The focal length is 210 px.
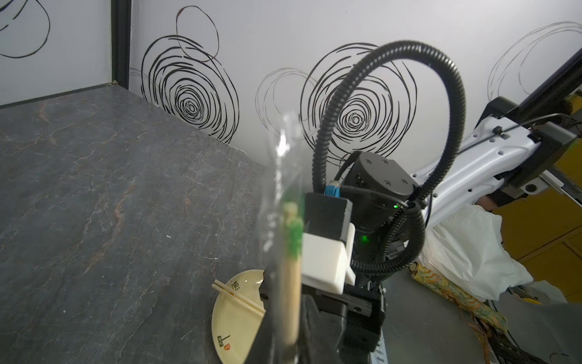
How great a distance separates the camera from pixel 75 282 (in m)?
0.270

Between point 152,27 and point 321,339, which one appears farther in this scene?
point 152,27

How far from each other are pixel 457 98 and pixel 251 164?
0.533 metres

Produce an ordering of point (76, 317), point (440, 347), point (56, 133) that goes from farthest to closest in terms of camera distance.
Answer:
point (440, 347)
point (56, 133)
point (76, 317)

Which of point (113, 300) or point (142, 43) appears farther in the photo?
point (142, 43)

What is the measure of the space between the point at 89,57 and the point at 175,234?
1.670ft

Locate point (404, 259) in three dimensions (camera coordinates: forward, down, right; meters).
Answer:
(0.168, 0.058, 0.091)

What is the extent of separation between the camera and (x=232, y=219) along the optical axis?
1.501 ft

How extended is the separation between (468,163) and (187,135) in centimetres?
61.3

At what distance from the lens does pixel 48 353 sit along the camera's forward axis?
222 millimetres

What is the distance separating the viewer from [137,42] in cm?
58.5

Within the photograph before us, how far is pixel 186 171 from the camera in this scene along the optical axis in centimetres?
49.3

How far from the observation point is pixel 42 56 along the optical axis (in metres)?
0.442

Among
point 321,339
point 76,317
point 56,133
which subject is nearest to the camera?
point 321,339

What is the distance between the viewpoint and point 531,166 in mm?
283

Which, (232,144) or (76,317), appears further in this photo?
(232,144)

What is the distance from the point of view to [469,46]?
48.4 centimetres

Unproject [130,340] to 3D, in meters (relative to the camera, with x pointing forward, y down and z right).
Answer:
(0.257, 0.184, -0.199)

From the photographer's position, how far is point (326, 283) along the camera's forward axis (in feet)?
0.343

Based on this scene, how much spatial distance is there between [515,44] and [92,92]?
1003 millimetres

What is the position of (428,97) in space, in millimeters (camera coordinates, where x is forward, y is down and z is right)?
(549, -206, 356)

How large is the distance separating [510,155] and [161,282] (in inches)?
20.05

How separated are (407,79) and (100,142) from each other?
2.359ft
